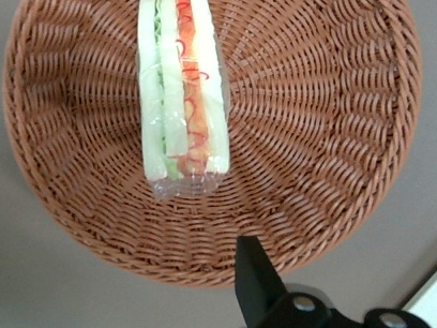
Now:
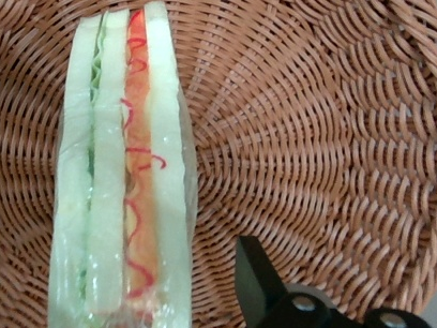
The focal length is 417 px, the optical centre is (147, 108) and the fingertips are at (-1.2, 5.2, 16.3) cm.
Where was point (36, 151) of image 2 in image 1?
[111, 90]
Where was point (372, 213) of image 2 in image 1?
[355, 124]
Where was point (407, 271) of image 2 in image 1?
[379, 159]
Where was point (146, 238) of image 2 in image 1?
[200, 116]
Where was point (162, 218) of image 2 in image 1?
[209, 105]
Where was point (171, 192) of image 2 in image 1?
[213, 91]
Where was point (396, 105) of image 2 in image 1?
[368, 42]
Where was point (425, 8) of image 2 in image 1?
out of view
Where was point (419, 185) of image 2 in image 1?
[385, 98]
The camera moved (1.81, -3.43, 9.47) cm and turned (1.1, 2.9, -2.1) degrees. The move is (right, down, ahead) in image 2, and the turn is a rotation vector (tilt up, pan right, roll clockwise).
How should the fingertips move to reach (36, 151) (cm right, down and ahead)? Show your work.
In image 1: (111, 90)
Lens distortion: small
Without the rotation = (111, 90) rotated by (-1.1, -2.9, 2.1) degrees = (90, 96)
Disparity in y = 96 − 151 = -55 px
Pixels from centre = 96 − 108 = -12 px
Depth = (focal length × move down − pixels from centre × move ahead) ÷ disparity = (417 × (-3.43) − (-12) × 9.47) ÷ (-55) = (-1430.31 − (-113.64)) ÷ (-55) = -1316.67 ÷ (-55) = 23.9 cm
Right of the camera = (x − centre x) × depth ÷ focal length = (36 − 147) × 23.9 ÷ 417 = -6.4 cm
Down from the camera = (y − centre y) × depth ÷ focal length = (151 − 108) × 23.9 ÷ 417 = 2.5 cm
Offset = (right, down, depth) − fingertips = (-6.4, 2.5, 23.9) − (-1.2, 5.2, 16.3) = (-5.2, -2.7, 7.6) cm
Between the fingers? no
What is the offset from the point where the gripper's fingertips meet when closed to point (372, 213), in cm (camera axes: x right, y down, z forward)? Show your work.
In image 1: (355, 124)
Lens distortion: small
Without the rotation = (355, 124) rotated by (-1.1, -2.9, 2.1) degrees = (329, 139)
Disparity in y = 139 − 213 = -74 px
Pixels from centre = 139 − 108 = 31 px
Depth = (focal length × move down − pixels from centre × move ahead) ÷ disparity = (417 × (-3.43) − 31 × 9.47) ÷ (-74) = (-1430.31 − 293.57) ÷ (-74) = -1723.88 ÷ (-74) = 23.3 cm
Right of the camera = (x − centre x) × depth ÷ focal length = (372 − 147) × 23.3 ÷ 417 = 12.6 cm
Down from the camera = (y − centre y) × depth ÷ focal length = (213 − 108) × 23.3 ÷ 417 = 5.9 cm
Offset = (right, down, depth) − fingertips = (12.6, 5.9, 23.3) − (-1.2, 5.2, 16.3) = (13.8, 0.7, 7.0) cm
Between the fingers? no
